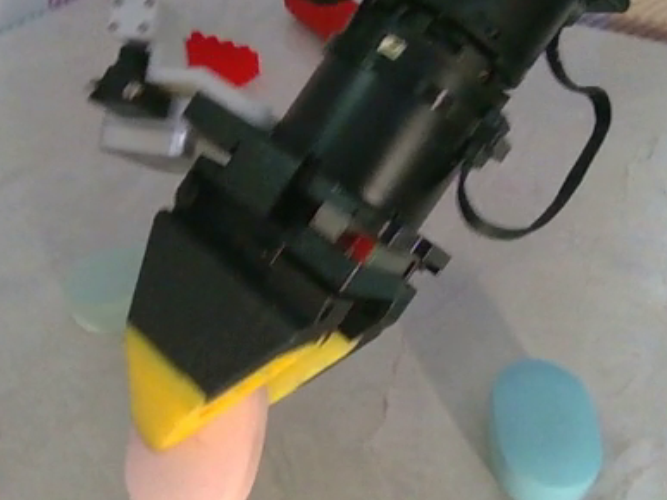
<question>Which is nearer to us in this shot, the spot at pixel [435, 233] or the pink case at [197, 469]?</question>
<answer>pink case at [197, 469]</answer>
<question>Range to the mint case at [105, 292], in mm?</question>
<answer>350</answer>
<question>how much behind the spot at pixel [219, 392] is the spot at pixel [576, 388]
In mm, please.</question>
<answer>84</answer>
